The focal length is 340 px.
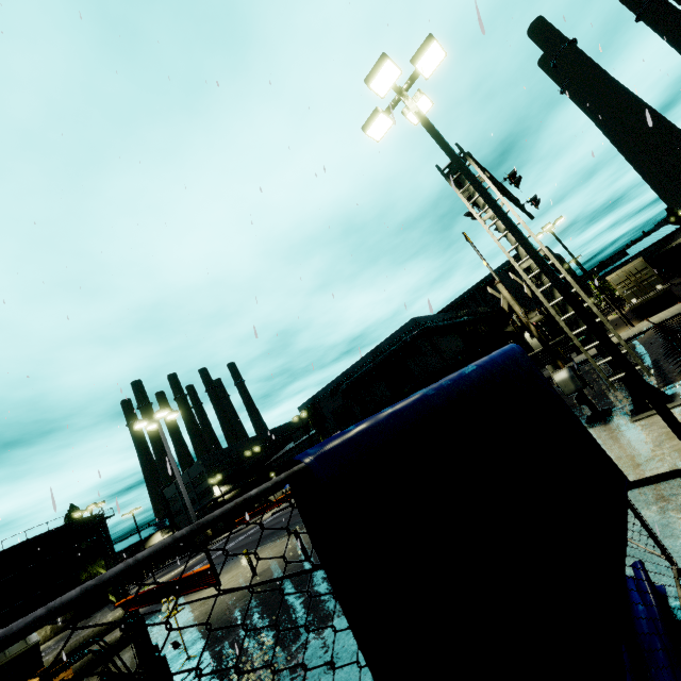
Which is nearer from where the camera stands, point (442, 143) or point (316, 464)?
point (316, 464)

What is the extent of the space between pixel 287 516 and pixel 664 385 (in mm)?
33616

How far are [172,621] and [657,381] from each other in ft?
76.2

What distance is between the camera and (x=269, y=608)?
10797 millimetres

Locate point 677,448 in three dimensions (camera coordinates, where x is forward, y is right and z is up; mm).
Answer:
(6281, 6213, -1992)

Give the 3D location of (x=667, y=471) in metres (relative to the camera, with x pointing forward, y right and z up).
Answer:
(5.77, 5.55, -2.23)

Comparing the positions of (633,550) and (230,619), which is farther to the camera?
(230,619)

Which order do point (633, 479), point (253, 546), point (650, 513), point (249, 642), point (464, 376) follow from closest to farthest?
point (464, 376), point (650, 513), point (633, 479), point (249, 642), point (253, 546)

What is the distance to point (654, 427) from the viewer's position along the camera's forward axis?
25.0 ft

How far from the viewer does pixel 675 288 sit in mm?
36219

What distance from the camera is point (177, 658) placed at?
36.5 ft

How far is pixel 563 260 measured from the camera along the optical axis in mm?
75562

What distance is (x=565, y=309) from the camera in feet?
30.8

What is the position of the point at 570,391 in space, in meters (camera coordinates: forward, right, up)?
(10.17, 6.88, -1.51)

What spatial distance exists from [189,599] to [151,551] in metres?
24.1

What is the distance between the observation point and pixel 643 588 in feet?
12.1

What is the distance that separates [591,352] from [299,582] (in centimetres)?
2481

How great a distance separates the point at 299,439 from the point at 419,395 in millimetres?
69080

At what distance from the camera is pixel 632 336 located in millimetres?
21641

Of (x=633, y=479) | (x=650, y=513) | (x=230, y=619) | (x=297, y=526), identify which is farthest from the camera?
(x=297, y=526)

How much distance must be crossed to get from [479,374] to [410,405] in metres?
1.26

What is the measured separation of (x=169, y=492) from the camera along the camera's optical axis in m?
79.9

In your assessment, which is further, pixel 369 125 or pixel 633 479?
pixel 369 125
